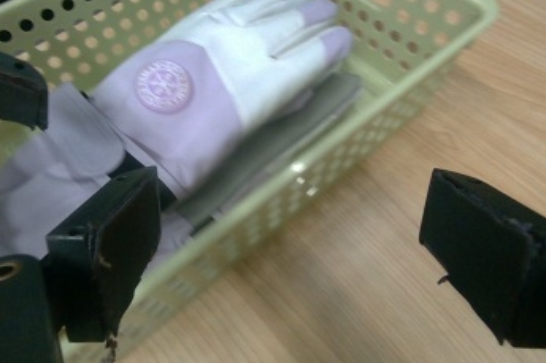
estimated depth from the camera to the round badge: 18.3 cm
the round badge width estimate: 2.8 cm
